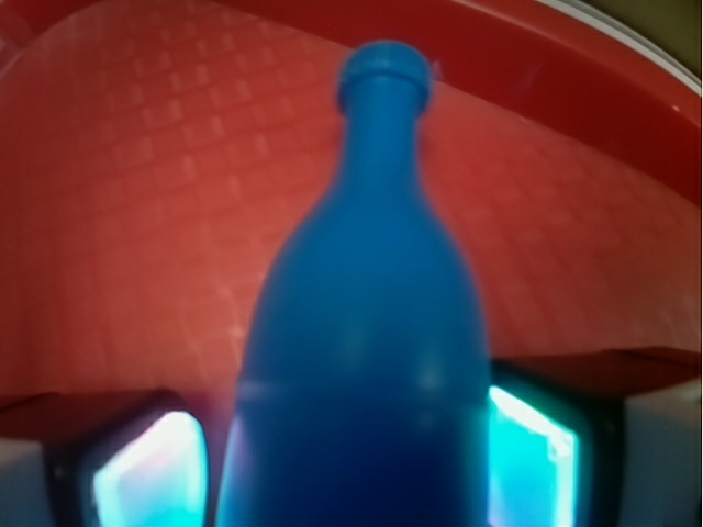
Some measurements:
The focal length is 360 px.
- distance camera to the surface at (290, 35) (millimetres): 90
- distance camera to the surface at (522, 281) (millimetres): 78
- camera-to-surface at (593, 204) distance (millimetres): 83
